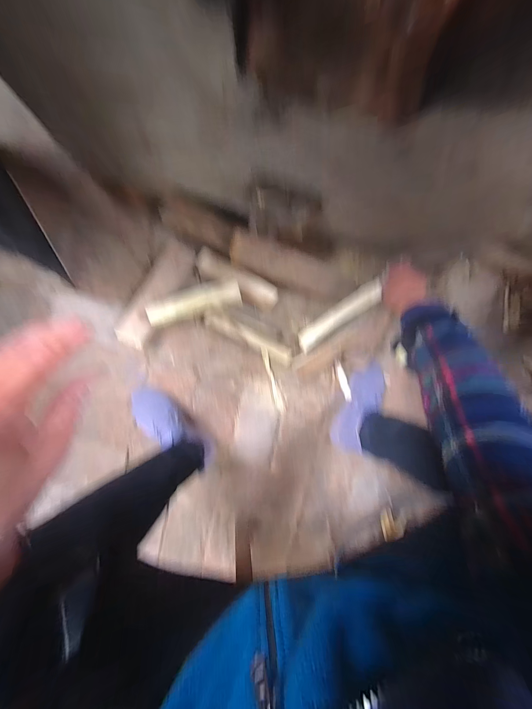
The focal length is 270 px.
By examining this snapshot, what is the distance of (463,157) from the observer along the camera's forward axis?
0.34 metres

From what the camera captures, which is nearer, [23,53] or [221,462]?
[23,53]

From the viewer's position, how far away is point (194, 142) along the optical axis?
1.393ft

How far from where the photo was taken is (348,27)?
30.8 cm

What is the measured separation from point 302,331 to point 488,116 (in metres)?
0.47

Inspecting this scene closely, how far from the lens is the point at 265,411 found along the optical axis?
68.9cm

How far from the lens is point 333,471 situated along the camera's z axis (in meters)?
0.73

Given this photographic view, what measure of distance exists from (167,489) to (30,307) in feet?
1.71

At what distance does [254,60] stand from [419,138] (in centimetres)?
21.3

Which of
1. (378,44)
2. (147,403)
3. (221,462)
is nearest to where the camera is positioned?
(378,44)

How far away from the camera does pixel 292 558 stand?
0.74 m

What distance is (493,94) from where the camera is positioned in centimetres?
26.2

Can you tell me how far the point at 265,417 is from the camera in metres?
0.69

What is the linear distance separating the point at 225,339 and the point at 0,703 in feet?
1.85

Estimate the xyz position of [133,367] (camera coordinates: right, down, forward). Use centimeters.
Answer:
(-31.3, 3.1, 62.8)

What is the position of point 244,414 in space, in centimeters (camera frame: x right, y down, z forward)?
(-5.5, 15.5, 68.9)

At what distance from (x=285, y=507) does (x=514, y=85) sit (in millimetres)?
854

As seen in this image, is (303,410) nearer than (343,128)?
No

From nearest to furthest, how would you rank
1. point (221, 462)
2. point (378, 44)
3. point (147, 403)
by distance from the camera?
point (378, 44), point (147, 403), point (221, 462)

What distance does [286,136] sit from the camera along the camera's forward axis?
0.36 meters

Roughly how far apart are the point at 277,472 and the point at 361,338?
16.30 inches

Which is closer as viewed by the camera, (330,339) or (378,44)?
(378,44)

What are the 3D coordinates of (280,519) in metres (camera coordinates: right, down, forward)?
(0.040, 0.458, 0.738)
